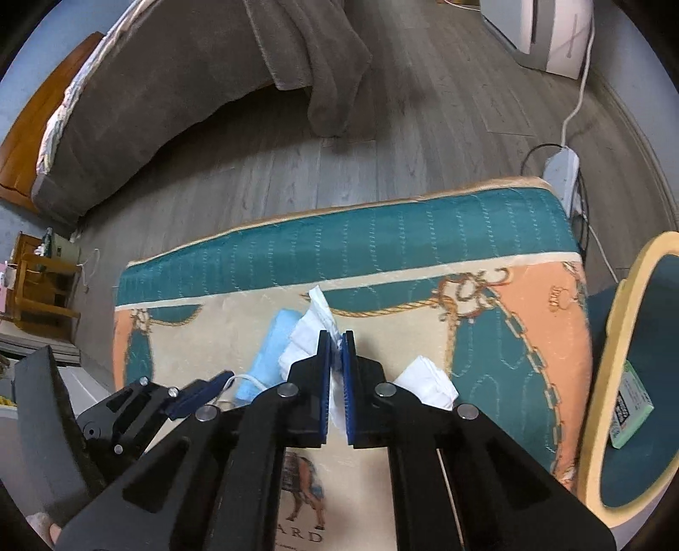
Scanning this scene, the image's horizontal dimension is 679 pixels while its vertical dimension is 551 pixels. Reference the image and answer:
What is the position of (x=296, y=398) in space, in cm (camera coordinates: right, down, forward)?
(-1.3, 3.9, 7.6)

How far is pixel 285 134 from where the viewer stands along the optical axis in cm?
57.0

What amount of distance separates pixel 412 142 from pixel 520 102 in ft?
1.08

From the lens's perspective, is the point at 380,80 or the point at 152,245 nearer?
the point at 380,80

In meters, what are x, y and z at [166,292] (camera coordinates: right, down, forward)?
(-0.178, 0.016, 0.232)

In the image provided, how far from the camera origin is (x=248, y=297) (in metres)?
0.20

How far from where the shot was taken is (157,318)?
23.3 cm

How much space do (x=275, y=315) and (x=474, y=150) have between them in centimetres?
47.8

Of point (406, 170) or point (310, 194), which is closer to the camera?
point (406, 170)

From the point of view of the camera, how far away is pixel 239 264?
203mm

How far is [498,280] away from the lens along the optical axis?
0.458 feet

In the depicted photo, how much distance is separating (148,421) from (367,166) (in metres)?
0.51

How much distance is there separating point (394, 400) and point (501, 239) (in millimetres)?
128

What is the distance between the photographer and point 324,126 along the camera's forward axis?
50.3 cm

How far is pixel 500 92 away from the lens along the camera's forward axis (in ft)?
1.37

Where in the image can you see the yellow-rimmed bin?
(606, 381)

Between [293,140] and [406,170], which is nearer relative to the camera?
[406,170]

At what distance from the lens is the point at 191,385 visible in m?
0.16
